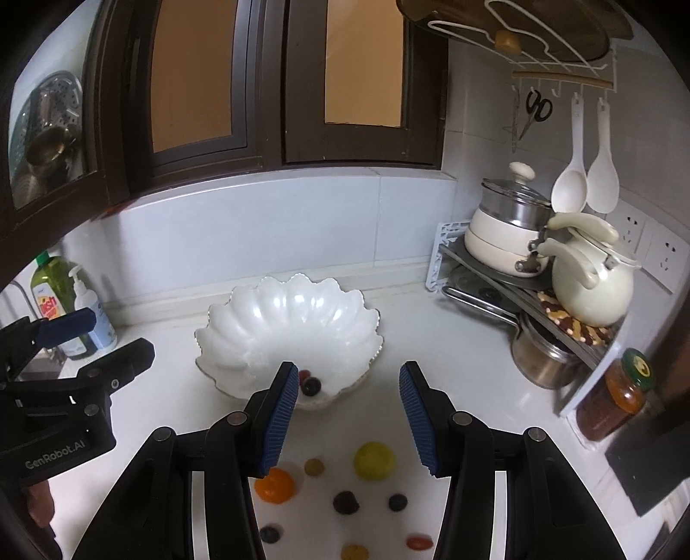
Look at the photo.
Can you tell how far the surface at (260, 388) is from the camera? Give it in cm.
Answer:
35.3 centimeters
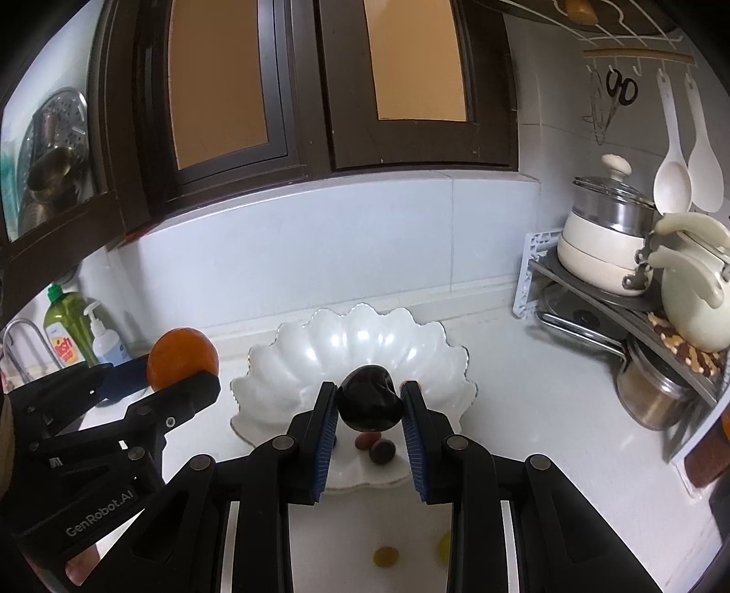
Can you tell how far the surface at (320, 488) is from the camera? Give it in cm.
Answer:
7.1 centimeters
